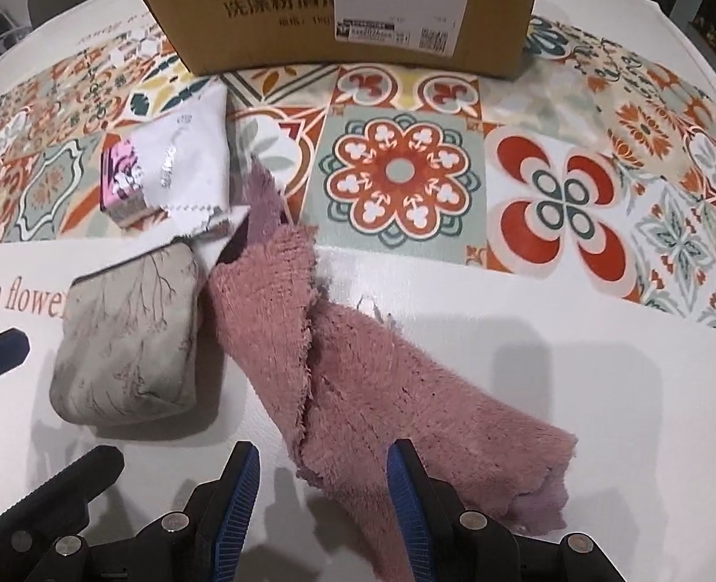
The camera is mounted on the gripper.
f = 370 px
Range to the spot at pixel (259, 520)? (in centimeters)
13.7 centimeters.
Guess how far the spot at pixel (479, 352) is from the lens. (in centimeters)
15.7 centimeters.
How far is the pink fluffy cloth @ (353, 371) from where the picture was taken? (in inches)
5.7 inches.
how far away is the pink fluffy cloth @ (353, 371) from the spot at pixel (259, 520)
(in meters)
0.079 meters.
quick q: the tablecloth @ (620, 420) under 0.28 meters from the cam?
Yes.
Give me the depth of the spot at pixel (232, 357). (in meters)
0.153 meters.
